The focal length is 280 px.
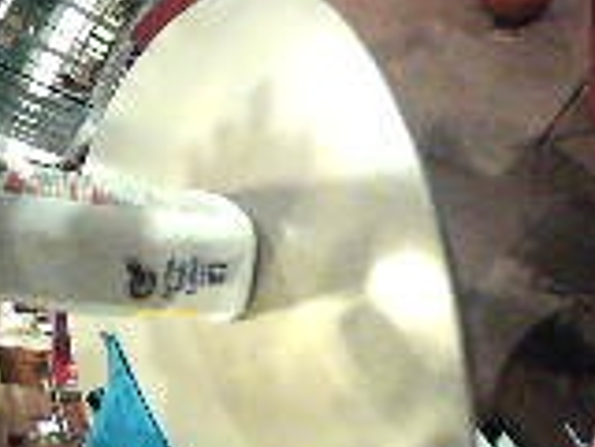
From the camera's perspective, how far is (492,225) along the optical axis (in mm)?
676

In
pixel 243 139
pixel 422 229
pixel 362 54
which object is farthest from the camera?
pixel 243 139

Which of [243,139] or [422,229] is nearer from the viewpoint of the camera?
[422,229]

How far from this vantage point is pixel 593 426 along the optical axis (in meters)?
0.36

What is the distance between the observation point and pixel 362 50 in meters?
0.13

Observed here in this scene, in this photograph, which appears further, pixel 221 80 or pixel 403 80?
pixel 403 80

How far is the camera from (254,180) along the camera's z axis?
0.534 ft

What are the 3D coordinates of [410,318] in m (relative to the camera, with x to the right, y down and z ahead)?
(0.038, 0.035, 0.091)

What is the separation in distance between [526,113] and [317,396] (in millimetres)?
975

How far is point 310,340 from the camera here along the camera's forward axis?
0.395 ft

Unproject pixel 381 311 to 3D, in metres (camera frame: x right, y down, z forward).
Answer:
(0.030, 0.033, 0.100)

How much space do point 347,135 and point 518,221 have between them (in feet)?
2.56

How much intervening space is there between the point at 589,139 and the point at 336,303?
94.8 cm

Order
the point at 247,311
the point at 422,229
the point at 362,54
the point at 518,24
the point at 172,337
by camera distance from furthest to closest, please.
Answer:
the point at 518,24 > the point at 172,337 > the point at 247,311 > the point at 362,54 > the point at 422,229

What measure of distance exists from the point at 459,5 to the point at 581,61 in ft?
1.95

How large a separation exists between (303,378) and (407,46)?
1262 mm

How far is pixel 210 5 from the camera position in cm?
32.0

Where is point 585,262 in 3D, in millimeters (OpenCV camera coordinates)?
(753, 118, 477)

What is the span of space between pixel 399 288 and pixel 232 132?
150 millimetres

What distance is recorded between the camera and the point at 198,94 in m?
0.25

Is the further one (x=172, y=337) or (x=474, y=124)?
(x=474, y=124)

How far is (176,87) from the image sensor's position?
11.70 inches

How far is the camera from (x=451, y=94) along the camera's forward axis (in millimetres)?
826
